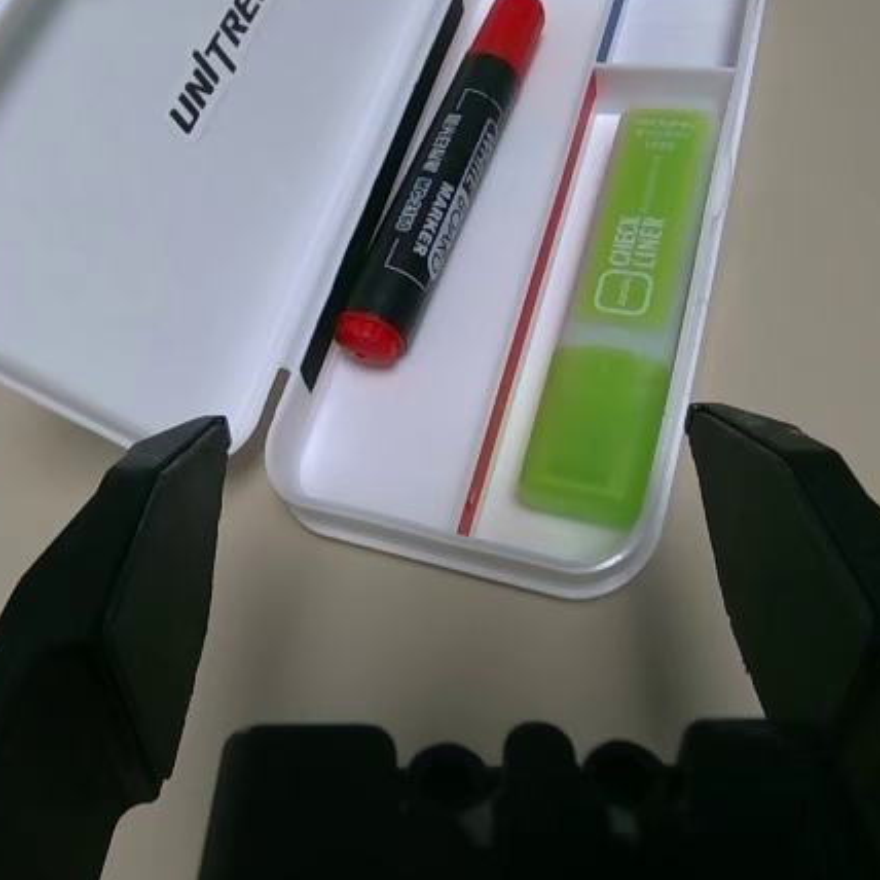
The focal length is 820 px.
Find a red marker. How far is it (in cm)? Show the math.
Position in the image: (441, 177)
Endpoints: (413, 161), (474, 191)
Size in the image = sqrt((474 - 413)**2 + (191 - 161)**2) = 68 px
True size ~ 1.7 cm
Distance = focal length * true size / size in the image = 820 * 1.7 / 68 = 20.5 cm
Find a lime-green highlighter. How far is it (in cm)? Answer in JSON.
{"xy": [619, 317], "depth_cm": 18.1}
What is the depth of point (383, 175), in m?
0.215
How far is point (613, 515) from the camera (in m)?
0.165
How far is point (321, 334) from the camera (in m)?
0.196
